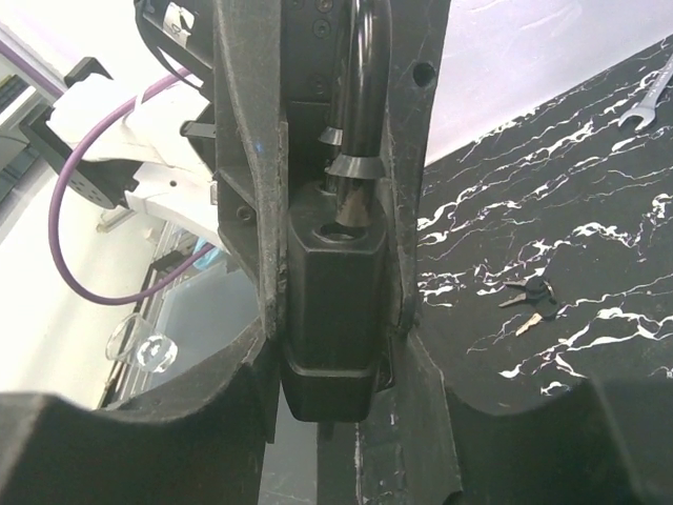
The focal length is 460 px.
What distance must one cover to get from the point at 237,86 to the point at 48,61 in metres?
0.664

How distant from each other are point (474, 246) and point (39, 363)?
2267 millimetres

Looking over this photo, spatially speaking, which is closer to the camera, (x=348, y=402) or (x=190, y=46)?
(x=348, y=402)

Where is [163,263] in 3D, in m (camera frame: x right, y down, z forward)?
(-0.400, 0.026, 1.061)

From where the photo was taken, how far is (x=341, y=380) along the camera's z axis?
0.110m

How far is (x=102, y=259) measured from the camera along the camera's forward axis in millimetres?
2489

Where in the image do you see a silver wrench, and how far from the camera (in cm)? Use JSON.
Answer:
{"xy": [671, 72], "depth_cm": 53.8}

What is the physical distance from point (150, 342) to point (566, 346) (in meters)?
0.677

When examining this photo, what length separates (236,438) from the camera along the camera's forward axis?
7.4 cm

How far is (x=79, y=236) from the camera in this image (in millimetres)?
2436

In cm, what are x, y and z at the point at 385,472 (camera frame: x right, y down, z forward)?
(5.0, 22.4, 45.9)

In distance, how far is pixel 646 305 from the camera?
0.403 meters

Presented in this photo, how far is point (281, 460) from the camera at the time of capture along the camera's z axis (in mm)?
545

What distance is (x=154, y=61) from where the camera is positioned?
2.163 ft

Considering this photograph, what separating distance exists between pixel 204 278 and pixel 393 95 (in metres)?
0.857

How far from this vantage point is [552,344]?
43.4 cm

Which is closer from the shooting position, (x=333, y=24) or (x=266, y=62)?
(x=266, y=62)

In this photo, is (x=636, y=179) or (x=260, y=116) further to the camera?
(x=636, y=179)
